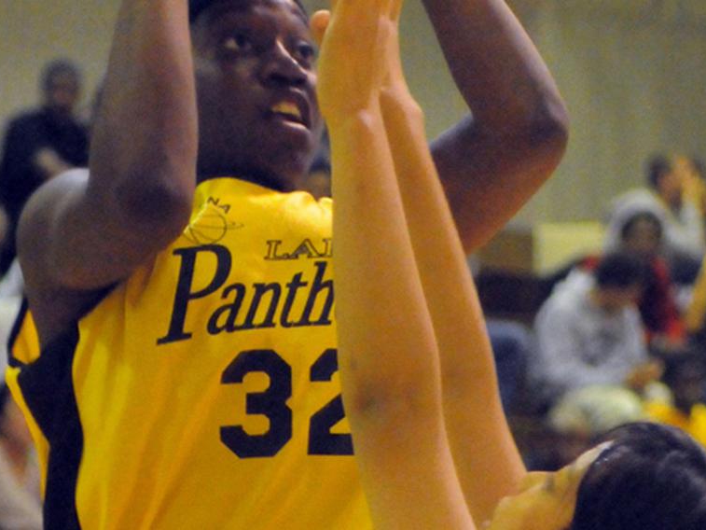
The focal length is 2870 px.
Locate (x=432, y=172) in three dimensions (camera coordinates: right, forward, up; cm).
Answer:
(8, 289, 9)

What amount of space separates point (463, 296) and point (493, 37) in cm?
74

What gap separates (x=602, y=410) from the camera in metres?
9.86

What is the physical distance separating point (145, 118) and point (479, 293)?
1139cm

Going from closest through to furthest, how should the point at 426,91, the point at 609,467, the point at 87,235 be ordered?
the point at 609,467, the point at 87,235, the point at 426,91

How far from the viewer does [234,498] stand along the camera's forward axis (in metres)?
3.45

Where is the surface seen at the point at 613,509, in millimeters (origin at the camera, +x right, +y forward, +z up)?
(228, 2516, -215)

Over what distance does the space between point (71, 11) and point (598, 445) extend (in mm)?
14975

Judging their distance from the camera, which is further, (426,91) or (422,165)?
(426,91)

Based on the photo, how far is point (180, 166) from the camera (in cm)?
321

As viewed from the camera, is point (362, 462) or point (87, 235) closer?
point (362, 462)

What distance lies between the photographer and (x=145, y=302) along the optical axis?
344cm

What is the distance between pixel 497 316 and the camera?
1469 cm

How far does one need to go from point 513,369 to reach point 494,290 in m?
3.39

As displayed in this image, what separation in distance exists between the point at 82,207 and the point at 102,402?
29cm

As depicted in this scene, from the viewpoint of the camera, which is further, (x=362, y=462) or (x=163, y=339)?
(x=163, y=339)

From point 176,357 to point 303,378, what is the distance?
17 cm

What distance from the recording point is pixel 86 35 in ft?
57.4

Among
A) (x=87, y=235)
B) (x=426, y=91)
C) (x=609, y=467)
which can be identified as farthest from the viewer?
(x=426, y=91)

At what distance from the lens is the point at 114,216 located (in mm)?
3196

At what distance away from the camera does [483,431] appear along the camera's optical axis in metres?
2.99

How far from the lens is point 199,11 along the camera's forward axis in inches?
145

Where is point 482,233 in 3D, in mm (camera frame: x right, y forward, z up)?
(170, 3760, 41)
